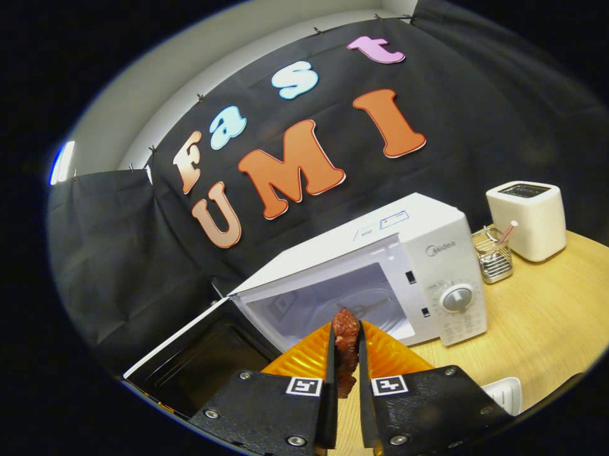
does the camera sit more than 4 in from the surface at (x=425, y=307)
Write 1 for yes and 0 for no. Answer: 1
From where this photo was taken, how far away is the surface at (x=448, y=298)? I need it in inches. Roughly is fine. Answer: 7 in
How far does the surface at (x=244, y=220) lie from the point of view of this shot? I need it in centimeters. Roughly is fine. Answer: 81 cm
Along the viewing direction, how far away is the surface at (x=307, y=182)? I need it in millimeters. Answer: 672 mm
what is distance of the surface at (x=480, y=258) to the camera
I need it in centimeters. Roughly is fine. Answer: 31 cm
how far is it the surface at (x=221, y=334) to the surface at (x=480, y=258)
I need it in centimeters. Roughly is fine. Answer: 55 cm
